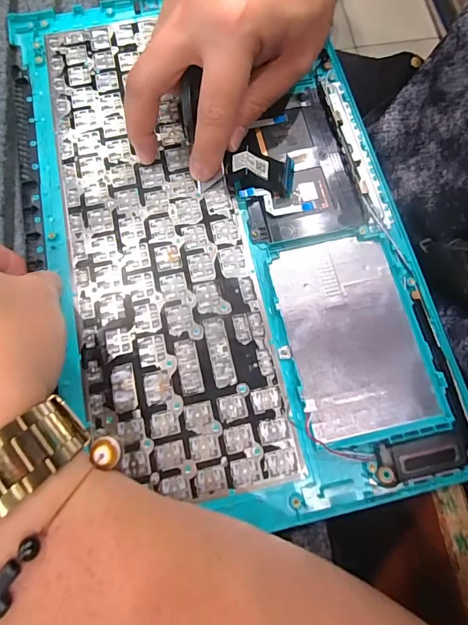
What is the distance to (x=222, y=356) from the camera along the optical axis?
0.251 metres

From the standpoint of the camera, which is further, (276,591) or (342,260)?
(342,260)

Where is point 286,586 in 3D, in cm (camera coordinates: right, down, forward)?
(1.7, 9.2, 17.4)

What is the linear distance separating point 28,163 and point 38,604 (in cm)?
23.7

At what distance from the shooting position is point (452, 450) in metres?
0.246

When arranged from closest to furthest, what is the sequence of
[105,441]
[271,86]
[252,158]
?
[105,441] < [271,86] < [252,158]

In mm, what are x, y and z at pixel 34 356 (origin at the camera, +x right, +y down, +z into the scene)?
(-73, 14, 156)

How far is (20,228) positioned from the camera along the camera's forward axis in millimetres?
256

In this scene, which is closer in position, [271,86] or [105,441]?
[105,441]

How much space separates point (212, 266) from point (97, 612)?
170mm

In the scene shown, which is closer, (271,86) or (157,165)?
(271,86)

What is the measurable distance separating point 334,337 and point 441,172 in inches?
5.18

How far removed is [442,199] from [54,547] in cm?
26.7

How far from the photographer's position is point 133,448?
9.51 inches

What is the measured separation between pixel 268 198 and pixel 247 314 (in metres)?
0.074

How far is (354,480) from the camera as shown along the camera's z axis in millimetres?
247

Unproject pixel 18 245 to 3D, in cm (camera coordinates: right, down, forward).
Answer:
(-13.6, -4.5, 25.5)

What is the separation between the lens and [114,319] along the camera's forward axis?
9.84 inches

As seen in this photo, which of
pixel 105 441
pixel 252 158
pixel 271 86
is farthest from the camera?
pixel 252 158

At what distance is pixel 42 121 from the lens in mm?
265

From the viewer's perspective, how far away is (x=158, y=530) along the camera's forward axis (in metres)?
0.149

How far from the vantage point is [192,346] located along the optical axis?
25.0 centimetres

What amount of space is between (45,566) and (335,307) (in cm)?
18.7
